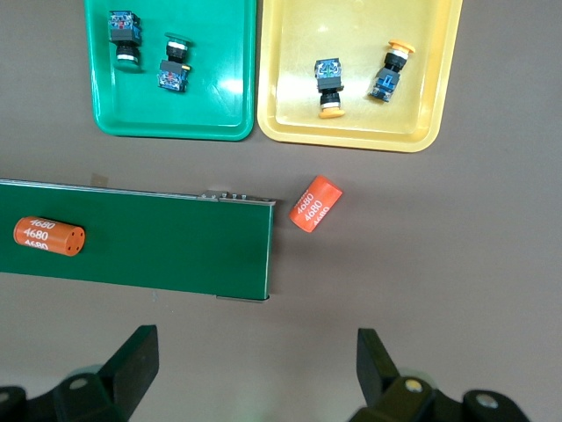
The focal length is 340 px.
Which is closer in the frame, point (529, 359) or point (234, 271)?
point (234, 271)

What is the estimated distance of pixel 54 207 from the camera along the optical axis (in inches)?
20.46

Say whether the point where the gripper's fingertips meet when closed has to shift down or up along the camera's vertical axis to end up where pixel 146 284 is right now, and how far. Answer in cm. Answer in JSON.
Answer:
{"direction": "down", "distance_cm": 5.3}

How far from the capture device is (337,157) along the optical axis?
1.754 ft

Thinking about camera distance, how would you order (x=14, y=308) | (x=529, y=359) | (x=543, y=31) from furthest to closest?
(x=14, y=308), (x=529, y=359), (x=543, y=31)

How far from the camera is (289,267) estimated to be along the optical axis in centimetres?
58.4

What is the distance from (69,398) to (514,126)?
600 millimetres

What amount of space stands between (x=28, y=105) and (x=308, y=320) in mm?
597

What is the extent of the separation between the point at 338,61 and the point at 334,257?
0.998 ft

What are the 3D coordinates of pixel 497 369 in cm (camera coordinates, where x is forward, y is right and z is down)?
(59.4, 37.8, 27.7)

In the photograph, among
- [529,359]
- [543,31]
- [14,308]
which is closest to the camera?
[543,31]

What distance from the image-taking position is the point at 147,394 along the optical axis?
67.3 cm

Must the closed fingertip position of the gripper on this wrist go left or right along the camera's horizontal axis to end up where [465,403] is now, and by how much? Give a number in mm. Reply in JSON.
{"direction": "right", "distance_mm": 63}

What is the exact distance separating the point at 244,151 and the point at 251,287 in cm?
21.3

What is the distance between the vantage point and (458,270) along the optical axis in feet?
1.832

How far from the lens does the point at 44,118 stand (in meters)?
0.560

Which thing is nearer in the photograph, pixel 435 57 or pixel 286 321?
pixel 435 57

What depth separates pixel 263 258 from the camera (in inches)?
20.16

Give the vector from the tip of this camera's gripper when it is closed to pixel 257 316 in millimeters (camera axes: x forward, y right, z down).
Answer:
(447, -35, 126)

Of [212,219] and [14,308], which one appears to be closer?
[212,219]

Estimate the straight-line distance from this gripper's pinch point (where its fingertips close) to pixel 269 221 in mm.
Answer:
340

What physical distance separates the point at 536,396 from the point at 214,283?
1.977 feet

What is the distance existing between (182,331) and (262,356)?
156 millimetres

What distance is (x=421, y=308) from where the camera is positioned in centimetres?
58.0

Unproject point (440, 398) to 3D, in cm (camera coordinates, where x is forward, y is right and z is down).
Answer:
(10.3, 4.8, 5.7)

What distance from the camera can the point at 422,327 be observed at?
0.588 metres

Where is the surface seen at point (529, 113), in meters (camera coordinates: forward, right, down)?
(0.495, 0.362, -0.145)
